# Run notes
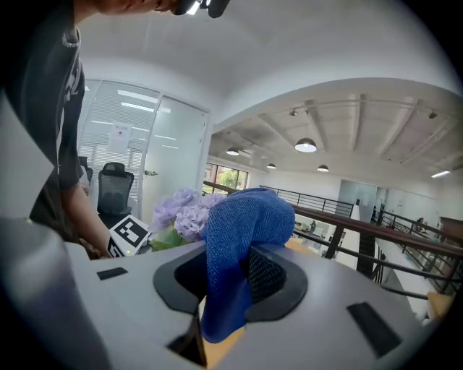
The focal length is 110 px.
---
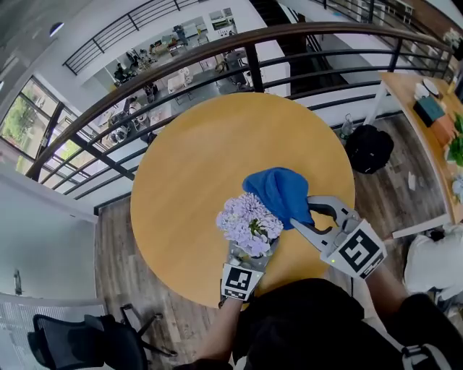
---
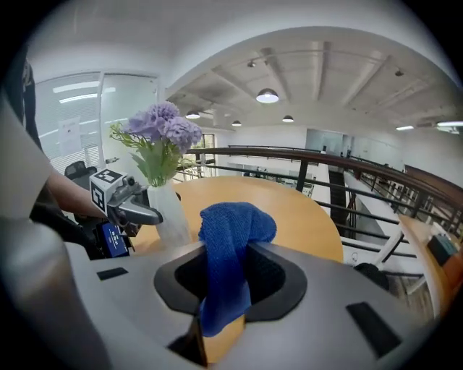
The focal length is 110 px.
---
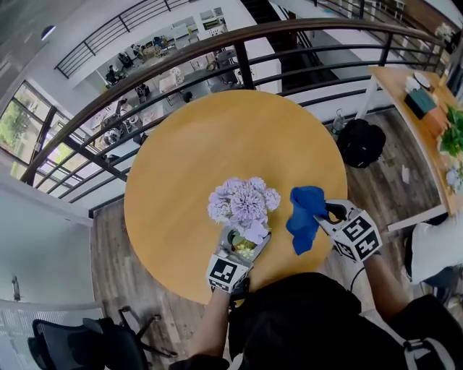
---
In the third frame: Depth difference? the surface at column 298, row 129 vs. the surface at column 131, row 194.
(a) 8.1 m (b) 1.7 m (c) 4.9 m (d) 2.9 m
c
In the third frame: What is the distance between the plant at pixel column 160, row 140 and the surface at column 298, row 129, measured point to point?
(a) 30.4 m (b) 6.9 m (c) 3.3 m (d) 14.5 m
b
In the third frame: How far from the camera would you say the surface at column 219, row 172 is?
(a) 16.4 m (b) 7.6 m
b
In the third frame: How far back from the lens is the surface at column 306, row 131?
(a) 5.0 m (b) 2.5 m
a
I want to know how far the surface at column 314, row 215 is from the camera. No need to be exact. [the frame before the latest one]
0.4 m
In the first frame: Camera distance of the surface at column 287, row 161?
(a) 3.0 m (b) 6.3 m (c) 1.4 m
b
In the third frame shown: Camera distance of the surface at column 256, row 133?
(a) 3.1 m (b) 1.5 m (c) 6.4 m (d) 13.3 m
c
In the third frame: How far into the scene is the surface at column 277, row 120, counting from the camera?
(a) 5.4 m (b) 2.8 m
a
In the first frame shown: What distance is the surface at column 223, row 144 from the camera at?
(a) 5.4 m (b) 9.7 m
a
